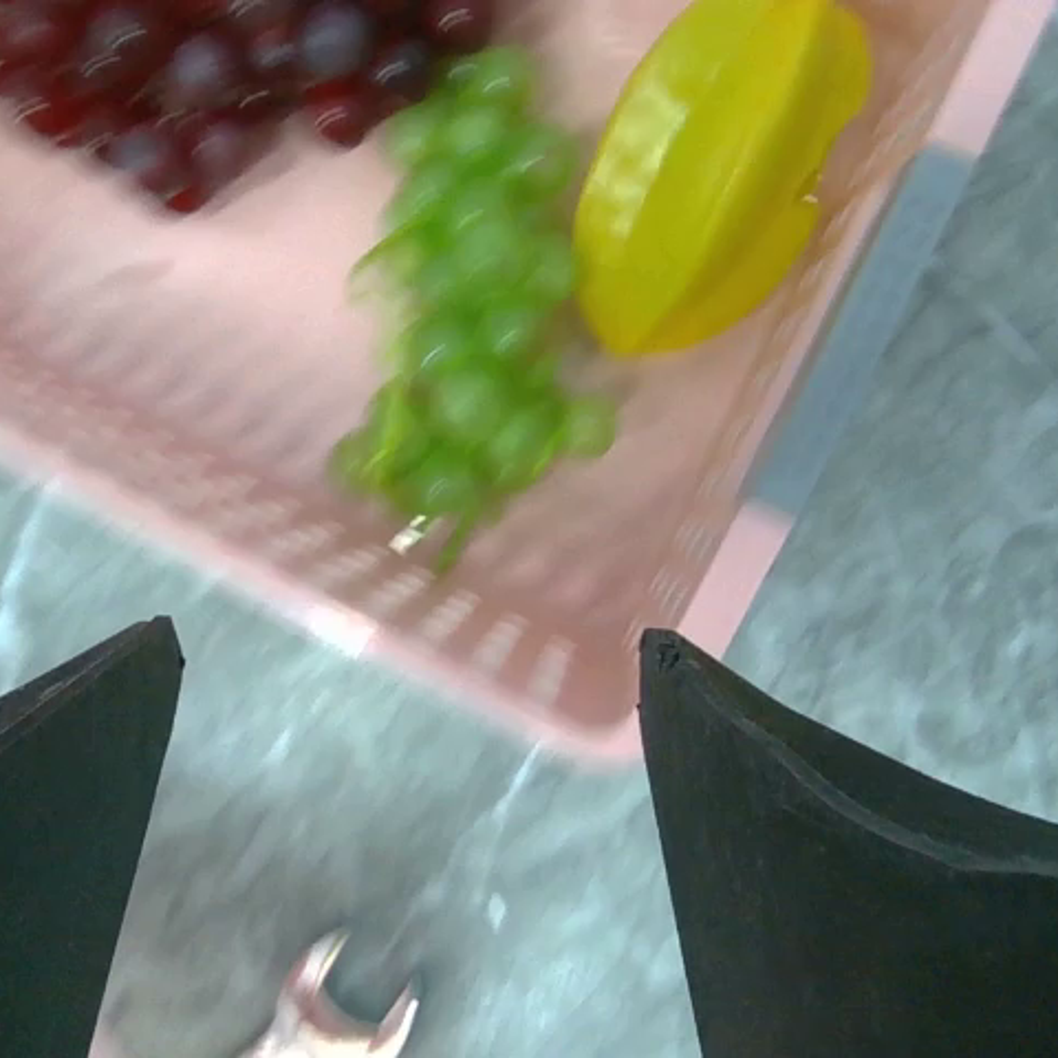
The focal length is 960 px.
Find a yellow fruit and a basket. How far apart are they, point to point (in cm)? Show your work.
Yellow fruit: at (721, 166), depth ≈ 22.6 cm
Basket: at (148, 331), depth ≈ 30.6 cm
Offset in the image plane ≈ 16.2 cm
Depth offset = 30.6 − 22.6 = 8.0 cm
Total distance = √(offset in the image plane² + depth offset²) = √(16.2² + 8.0²) = 18.1 cm
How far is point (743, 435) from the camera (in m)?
0.233
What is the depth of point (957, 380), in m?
0.265
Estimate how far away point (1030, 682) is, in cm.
26.4
